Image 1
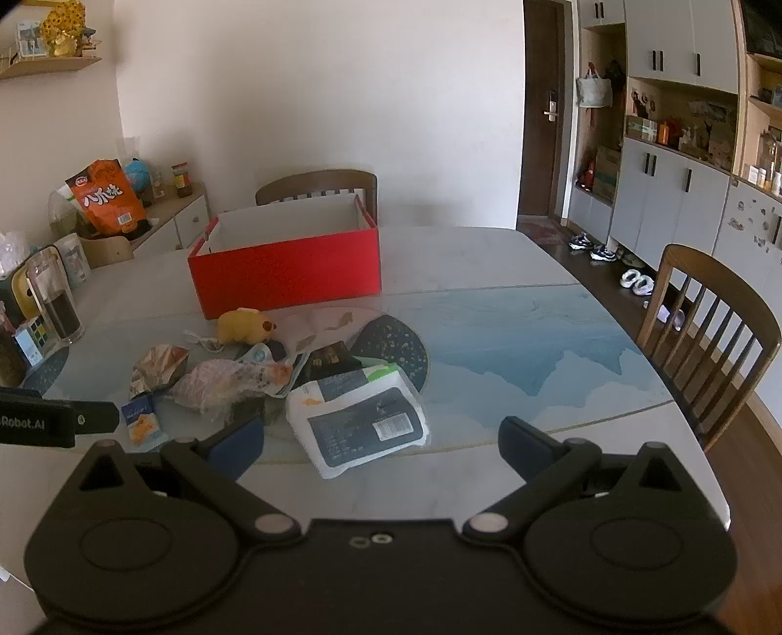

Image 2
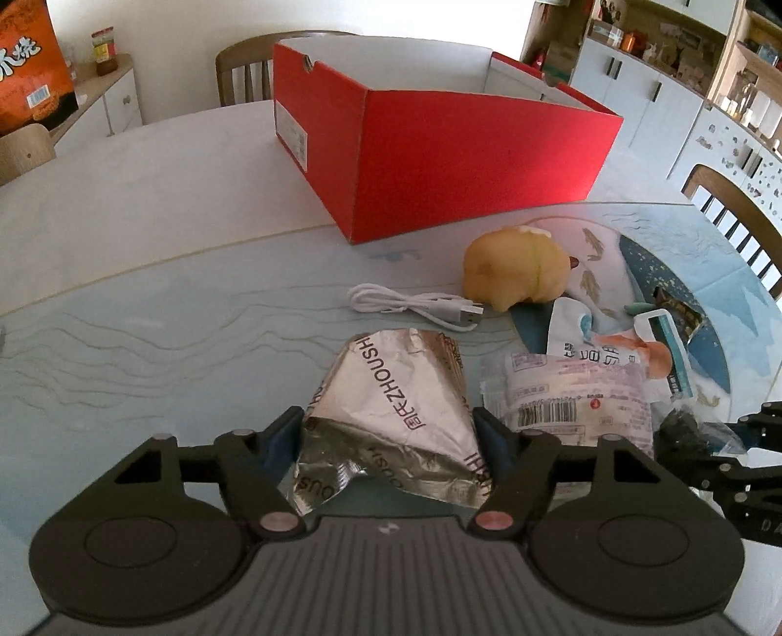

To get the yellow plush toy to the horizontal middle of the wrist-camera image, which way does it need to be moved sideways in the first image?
right

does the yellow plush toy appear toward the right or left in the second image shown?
right

